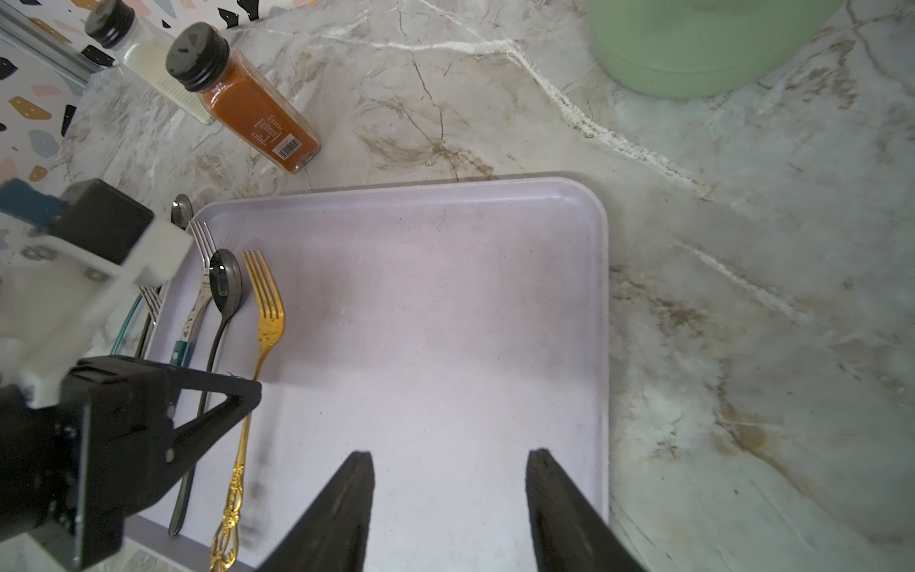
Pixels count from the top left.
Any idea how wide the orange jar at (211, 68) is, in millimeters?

46 millimeters

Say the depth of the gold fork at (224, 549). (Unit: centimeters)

22.5 centimeters

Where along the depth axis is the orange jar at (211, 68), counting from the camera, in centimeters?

21.9 centimeters

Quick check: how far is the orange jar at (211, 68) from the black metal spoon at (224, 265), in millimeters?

136 millimeters

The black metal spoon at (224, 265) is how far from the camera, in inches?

10.7 inches

